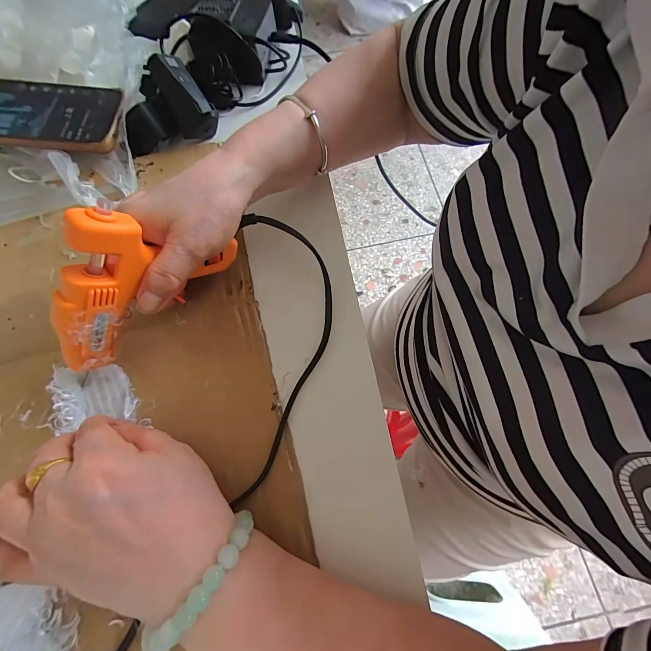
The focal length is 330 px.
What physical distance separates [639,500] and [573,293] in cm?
10.0

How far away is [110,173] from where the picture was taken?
299mm

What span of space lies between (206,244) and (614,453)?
0.800ft

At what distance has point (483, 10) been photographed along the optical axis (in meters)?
0.201

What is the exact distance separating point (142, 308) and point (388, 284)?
1.000m

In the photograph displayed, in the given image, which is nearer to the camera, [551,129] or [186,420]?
[551,129]

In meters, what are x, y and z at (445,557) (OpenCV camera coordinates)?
(0.142, 0.273, 0.384)

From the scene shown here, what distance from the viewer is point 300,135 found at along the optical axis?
24.6 cm

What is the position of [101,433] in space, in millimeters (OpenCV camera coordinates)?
(-127, 61, 185)

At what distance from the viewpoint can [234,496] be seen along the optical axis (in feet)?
0.686

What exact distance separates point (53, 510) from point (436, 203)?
1361 millimetres

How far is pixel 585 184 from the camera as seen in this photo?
0.165 m

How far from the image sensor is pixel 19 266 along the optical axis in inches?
11.39

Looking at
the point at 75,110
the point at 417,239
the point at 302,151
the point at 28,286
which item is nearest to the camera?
the point at 302,151

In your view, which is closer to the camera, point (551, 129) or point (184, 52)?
point (551, 129)

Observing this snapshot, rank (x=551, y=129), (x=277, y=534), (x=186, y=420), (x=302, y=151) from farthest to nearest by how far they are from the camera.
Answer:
(x=302, y=151) > (x=186, y=420) > (x=277, y=534) > (x=551, y=129)

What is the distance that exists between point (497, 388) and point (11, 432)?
338 mm

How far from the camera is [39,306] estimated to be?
274 millimetres

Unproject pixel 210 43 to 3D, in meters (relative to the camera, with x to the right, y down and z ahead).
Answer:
(-0.112, -0.275, 0.318)

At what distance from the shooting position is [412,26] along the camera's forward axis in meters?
0.248

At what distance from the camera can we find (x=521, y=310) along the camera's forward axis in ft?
0.644

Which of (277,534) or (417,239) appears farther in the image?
(417,239)

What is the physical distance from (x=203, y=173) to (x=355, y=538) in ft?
0.855
